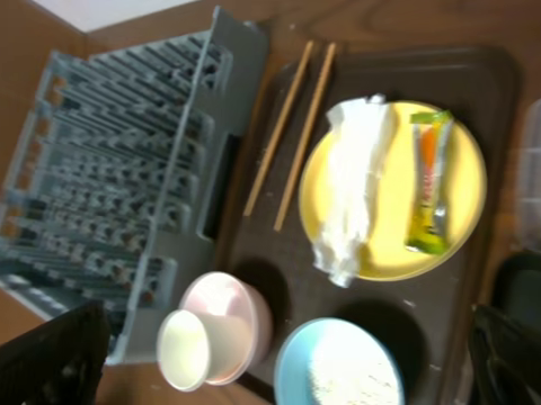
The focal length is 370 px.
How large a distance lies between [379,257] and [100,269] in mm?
464

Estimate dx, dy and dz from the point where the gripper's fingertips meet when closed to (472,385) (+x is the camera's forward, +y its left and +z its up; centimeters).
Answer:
(20.5, -16.7, -12.0)

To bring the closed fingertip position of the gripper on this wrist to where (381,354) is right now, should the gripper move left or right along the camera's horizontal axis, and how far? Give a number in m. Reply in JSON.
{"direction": "right", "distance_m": 0.101}

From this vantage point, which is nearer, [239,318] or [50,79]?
[239,318]

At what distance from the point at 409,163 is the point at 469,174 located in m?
0.060

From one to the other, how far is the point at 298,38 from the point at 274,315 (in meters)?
0.375

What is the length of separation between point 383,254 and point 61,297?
0.528 meters

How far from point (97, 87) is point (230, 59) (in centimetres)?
36.4

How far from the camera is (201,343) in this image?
37.1 cm

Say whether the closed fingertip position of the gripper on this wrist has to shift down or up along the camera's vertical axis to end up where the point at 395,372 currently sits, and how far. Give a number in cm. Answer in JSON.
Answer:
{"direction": "down", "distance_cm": 10.7}

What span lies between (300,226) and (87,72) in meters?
0.575

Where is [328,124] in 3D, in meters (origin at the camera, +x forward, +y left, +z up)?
(0.444, -0.071, 0.096)

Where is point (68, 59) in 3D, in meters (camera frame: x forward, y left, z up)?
(0.751, 0.411, 0.292)

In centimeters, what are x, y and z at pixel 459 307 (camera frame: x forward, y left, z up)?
(32.0, -16.9, -9.4)

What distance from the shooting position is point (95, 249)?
2.131 feet

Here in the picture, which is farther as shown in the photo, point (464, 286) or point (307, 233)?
point (307, 233)

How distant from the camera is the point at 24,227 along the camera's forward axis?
0.742 meters

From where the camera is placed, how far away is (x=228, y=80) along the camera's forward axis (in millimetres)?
484

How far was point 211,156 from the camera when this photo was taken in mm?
486

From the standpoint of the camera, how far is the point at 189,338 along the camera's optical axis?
0.383 metres

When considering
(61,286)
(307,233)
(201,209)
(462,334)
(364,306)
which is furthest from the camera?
(61,286)

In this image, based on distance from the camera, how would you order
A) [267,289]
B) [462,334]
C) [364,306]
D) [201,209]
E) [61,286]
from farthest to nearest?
[61,286], [201,209], [267,289], [364,306], [462,334]

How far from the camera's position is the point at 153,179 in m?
0.597

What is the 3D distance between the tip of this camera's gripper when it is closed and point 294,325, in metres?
0.332

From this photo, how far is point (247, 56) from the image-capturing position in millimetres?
501

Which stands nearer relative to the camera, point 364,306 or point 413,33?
point 364,306

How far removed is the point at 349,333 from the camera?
13.76 inches
